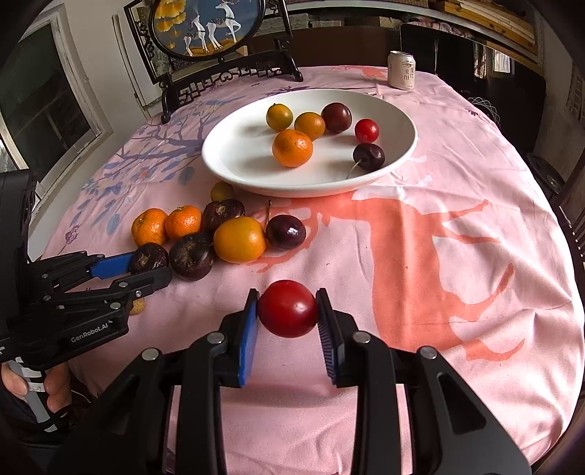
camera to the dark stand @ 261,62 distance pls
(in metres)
~0.470 metres

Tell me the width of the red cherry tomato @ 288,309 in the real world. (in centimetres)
~3.1 centimetres

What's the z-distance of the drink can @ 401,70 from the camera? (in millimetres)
~337 millimetres

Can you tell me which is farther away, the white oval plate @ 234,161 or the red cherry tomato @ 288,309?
the white oval plate

